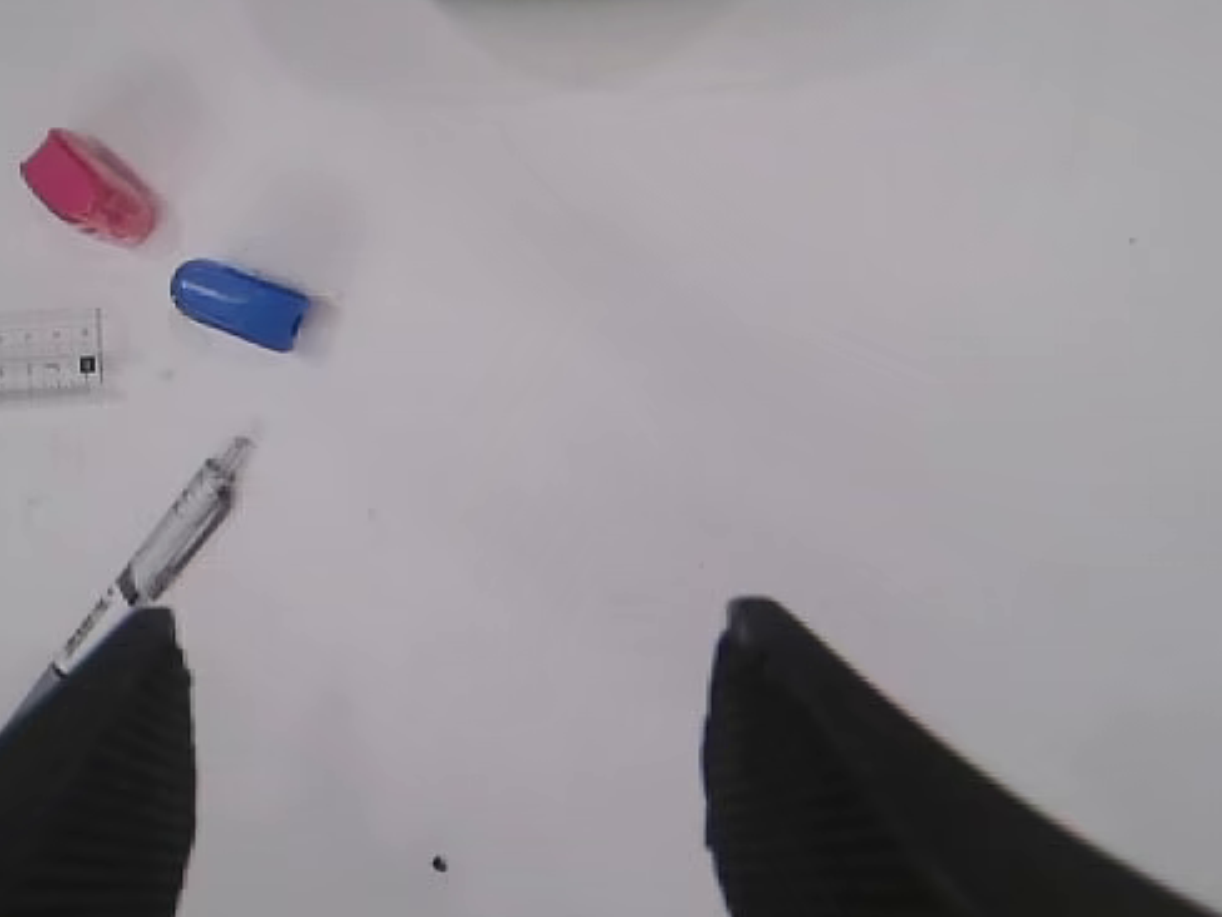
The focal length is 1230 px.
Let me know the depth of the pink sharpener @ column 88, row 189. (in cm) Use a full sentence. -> From the viewpoint of this photo, the pink sharpener @ column 88, row 189 is 37.7 centimetres away.
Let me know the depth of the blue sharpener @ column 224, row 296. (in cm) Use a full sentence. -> From the viewpoint of this photo, the blue sharpener @ column 224, row 296 is 36.9 centimetres away.
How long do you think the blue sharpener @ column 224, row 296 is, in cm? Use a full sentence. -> The maximum extent of the blue sharpener @ column 224, row 296 is roughly 4.0 centimetres.
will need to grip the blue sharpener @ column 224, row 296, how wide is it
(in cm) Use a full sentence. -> To fit around the blue sharpener @ column 224, row 296, the fingers should spread 1.9 centimetres.
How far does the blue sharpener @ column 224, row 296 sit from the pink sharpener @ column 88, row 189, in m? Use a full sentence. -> The pink sharpener @ column 88, row 189 and the blue sharpener @ column 224, row 296 sit about 0.055 metres from each other.
